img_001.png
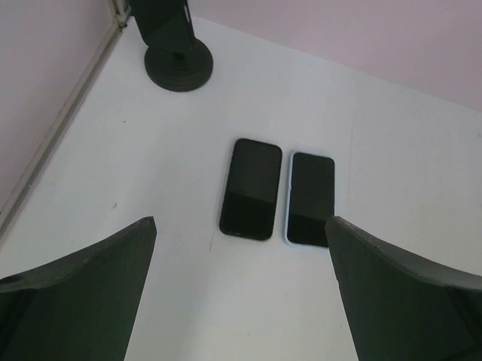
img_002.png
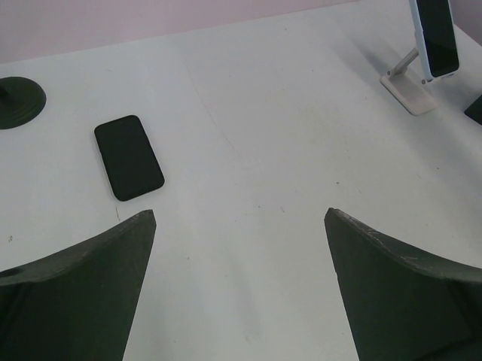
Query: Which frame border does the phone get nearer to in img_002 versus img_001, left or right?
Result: left
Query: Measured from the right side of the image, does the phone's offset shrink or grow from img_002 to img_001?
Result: shrink
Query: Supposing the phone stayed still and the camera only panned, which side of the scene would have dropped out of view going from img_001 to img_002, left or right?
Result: left
